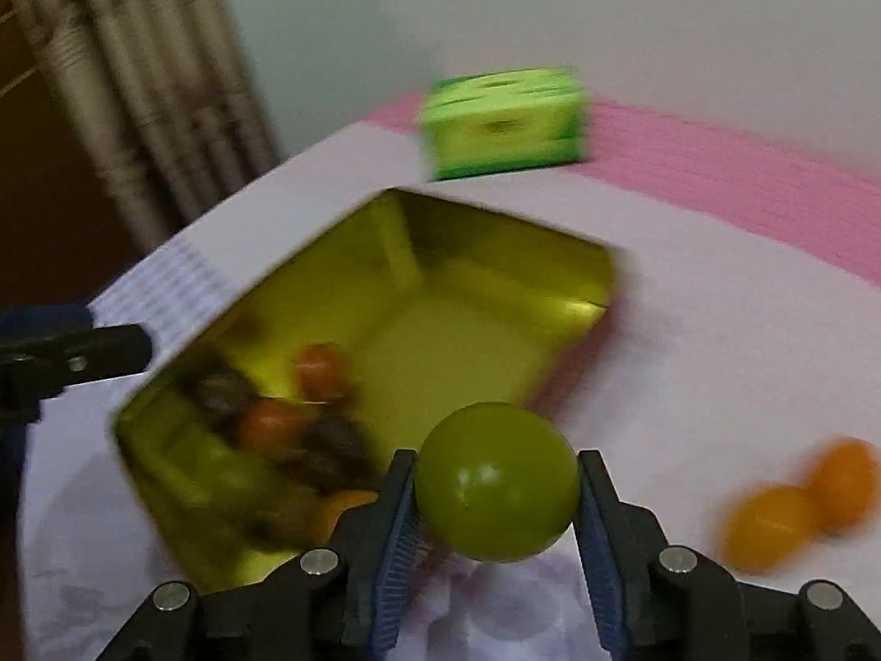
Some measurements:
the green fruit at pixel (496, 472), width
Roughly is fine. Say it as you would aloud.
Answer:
Thirty-four millimetres
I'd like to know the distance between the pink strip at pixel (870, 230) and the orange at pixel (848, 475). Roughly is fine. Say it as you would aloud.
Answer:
Two hundred thirty-six millimetres
